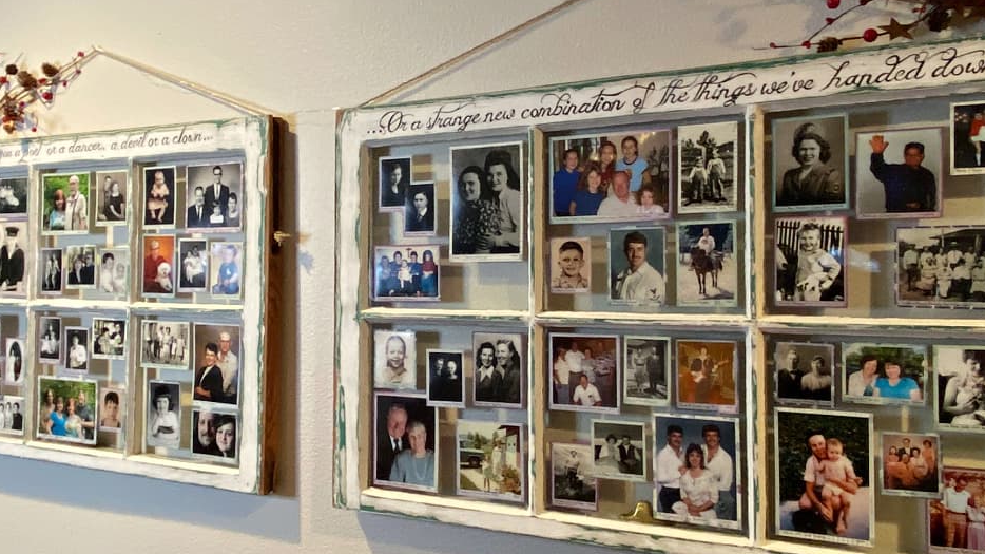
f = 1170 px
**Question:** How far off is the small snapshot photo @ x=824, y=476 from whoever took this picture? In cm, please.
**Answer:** 130.1 centimeters

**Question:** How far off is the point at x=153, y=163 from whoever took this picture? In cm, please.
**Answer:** 175.3 centimeters

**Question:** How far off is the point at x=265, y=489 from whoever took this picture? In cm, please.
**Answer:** 163.2 centimeters

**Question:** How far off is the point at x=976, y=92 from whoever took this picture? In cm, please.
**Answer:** 124.2 centimeters

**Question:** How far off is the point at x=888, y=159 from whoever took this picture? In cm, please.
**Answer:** 128.4 centimeters

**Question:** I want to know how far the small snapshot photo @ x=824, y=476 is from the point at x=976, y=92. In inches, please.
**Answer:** 17.7 inches

